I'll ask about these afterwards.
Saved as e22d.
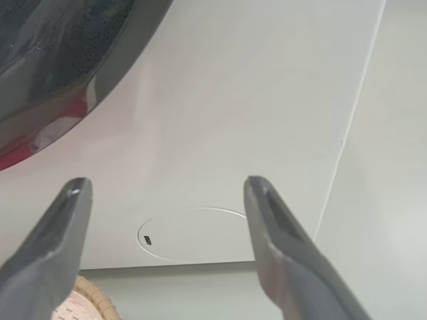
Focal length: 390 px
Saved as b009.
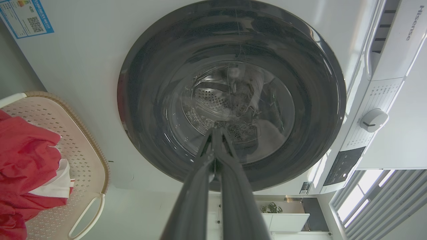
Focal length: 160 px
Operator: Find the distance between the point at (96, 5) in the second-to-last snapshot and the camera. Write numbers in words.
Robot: twenty centimetres
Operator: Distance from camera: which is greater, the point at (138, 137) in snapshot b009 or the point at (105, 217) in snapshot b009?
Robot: the point at (105, 217) in snapshot b009
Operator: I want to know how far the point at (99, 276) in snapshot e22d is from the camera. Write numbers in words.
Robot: forty-four centimetres
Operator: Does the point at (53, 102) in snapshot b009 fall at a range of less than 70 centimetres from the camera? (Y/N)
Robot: Y
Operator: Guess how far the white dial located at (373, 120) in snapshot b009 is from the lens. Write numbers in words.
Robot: thirty-four centimetres
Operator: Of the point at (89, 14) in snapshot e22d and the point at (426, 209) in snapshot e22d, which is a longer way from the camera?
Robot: the point at (426, 209) in snapshot e22d
